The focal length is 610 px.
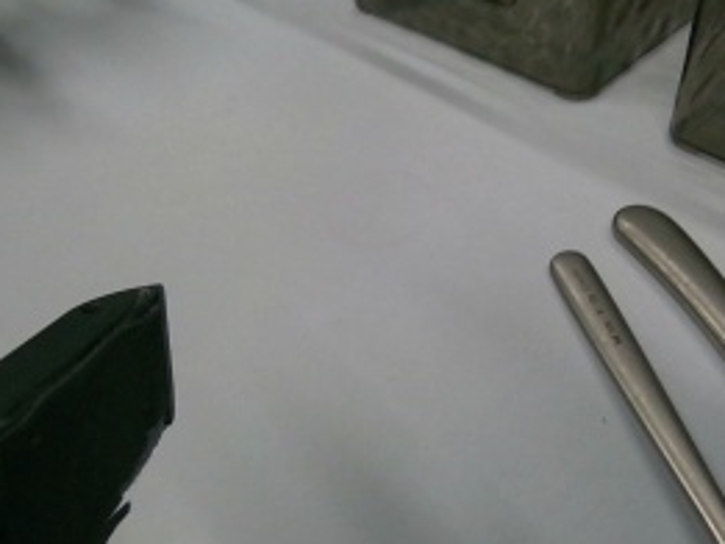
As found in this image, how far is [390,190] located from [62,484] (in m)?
0.174

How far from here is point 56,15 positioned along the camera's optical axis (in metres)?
0.384

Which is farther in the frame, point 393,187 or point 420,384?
point 393,187

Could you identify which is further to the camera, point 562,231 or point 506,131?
point 506,131

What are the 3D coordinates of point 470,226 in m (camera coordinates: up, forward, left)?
(0.016, 0.206, -0.038)

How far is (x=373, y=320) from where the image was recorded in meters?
0.187

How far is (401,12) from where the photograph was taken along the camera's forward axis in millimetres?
292

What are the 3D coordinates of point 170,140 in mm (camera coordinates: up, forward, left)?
(59, 272, 85)

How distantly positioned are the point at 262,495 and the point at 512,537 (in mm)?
64

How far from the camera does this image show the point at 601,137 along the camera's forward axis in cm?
22.2

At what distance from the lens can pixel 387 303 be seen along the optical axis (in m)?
0.191

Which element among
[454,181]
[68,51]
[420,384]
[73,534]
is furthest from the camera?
[68,51]

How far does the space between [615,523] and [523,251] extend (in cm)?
8.7

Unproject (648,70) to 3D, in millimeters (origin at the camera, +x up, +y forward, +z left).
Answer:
(84, 244, -120)

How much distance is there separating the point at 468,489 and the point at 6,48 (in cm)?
36.9

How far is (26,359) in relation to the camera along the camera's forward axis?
68mm

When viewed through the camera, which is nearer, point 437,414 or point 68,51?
point 437,414

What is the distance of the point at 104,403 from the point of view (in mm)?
70

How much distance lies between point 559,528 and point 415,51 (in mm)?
221

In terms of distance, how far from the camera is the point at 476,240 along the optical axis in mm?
201

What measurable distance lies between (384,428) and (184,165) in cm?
15.2

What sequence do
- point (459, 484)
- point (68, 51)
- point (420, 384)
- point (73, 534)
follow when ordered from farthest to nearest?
1. point (68, 51)
2. point (420, 384)
3. point (459, 484)
4. point (73, 534)

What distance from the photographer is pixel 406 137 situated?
24.4 centimetres
